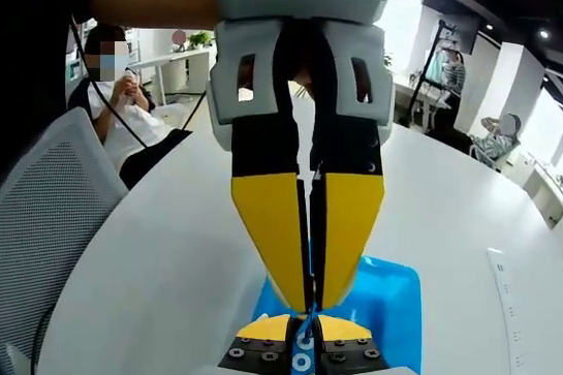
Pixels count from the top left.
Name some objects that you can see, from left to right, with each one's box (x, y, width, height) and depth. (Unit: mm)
1. white desk: [129, 48, 83, 57]; 1574 mm
2. metal washer: [292, 353, 20, 19]; 146 mm
3. metal washer: [296, 333, 18, 17]; 156 mm
4. white desk: [393, 74, 57, 57]; 1497 mm

